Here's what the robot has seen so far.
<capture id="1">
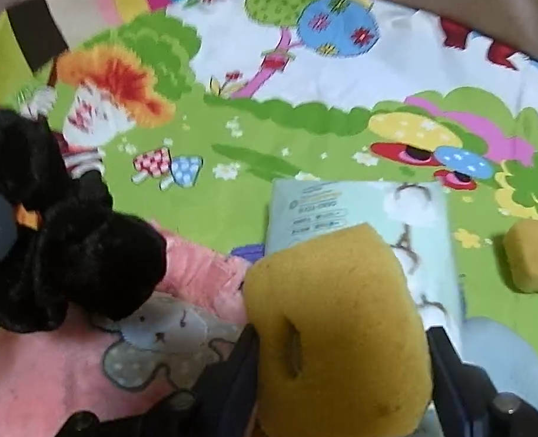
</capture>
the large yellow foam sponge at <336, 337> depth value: 0.095 metres
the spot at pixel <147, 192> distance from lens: 0.269 metres
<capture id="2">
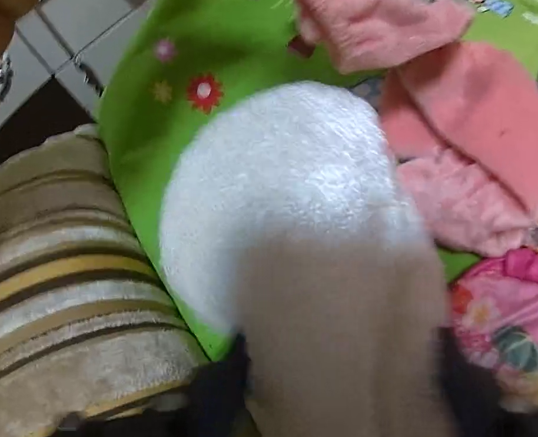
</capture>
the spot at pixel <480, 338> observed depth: 0.132 metres
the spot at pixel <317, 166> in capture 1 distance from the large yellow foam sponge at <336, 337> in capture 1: 0.201 metres
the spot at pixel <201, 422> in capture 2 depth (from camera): 0.077 metres
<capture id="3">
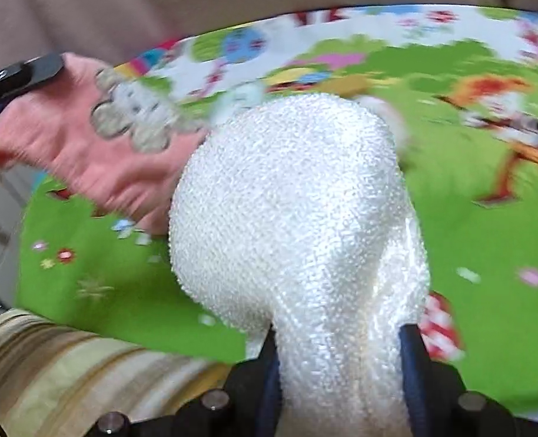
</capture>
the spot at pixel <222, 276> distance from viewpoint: 0.125 metres
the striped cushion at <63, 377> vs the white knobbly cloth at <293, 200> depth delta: 0.111 metres
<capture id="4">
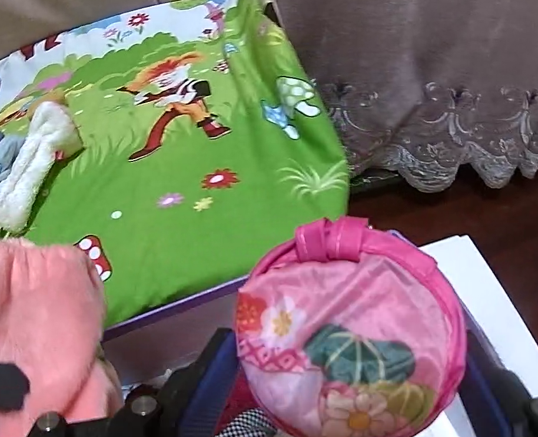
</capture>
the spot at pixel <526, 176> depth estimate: 1.021 metres
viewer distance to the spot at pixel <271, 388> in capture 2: 0.113 metres
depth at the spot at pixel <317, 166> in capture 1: 0.282 metres
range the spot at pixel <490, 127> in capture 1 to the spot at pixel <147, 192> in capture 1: 0.332 metres
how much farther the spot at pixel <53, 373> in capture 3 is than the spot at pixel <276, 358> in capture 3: 0.134 metres
